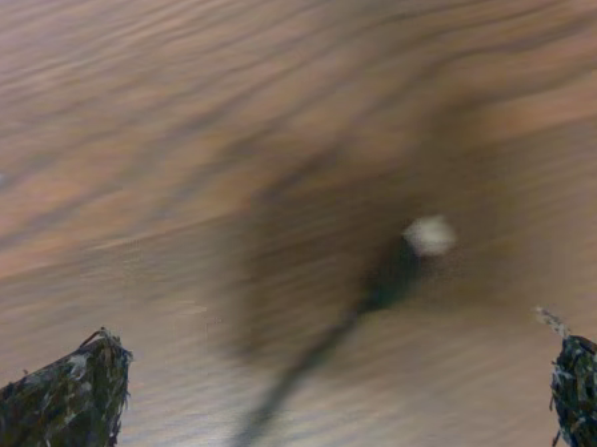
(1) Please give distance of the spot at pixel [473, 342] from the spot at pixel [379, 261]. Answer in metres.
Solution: Approximately 0.046 meters
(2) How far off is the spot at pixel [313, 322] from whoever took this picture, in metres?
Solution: Approximately 0.164 meters
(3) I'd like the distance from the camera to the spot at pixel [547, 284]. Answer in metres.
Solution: Approximately 0.159 meters
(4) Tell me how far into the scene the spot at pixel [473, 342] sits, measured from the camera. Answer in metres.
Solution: Approximately 0.157 meters
